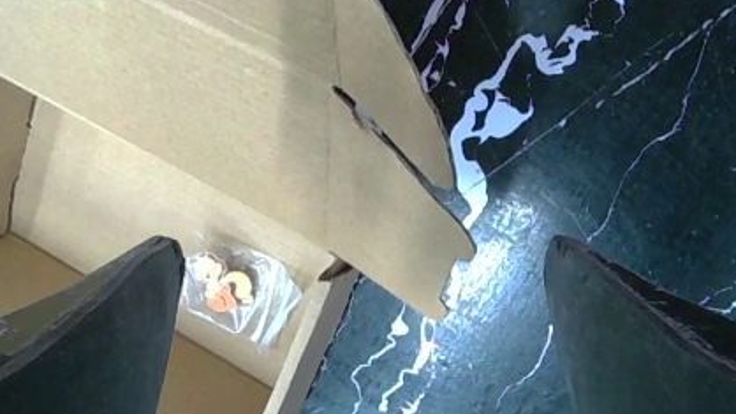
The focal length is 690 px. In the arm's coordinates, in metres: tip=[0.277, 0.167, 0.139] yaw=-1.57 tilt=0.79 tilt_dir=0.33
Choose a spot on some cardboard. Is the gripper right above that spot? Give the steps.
Cardboard: pixel (173, 48)
Going straight down, the gripper lands at: (406, 224)
Offset right in the image ~ -0.062 m
Offset up in the image ~ 0.046 m
Image right, in the arm's axes = (cos(yaw), sin(yaw)) = (cos(-1.57), sin(-1.57)) = (0.001, -1.000)
Image up, in the arm's axes = (-sin(yaw), cos(yaw)) = (1.000, 0.001)
Move = offset right * image right + offset up * image up = -0.062 * (0.001, -1.000) + 0.046 * (1.000, 0.001) = (0.046, 0.062) m
Target = tip + move = (0.277, 0.167) + (0.046, 0.062) = (0.323, 0.229) m
Distance to move = sqrt(0.046**2 + 0.062**2) = 0.077 m
Lined up (within 0.02 m)? 0.077 >= 0.02, so no
